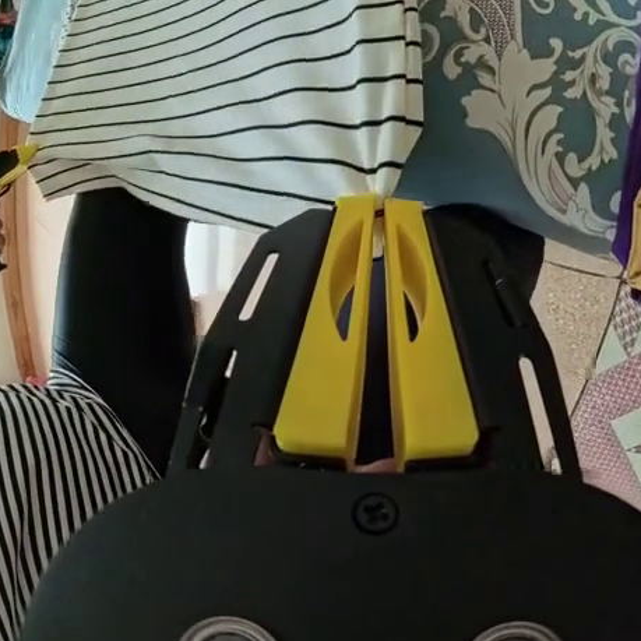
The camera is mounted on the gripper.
The depth offset of the spot at (541, 24) relative to the spot at (263, 404) is 11.2 cm.
Judging by eye, the spot at (580, 316) is 76.9 cm from the camera.
From the spot at (440, 138) to the spot at (633, 151) it is 13.7 cm.
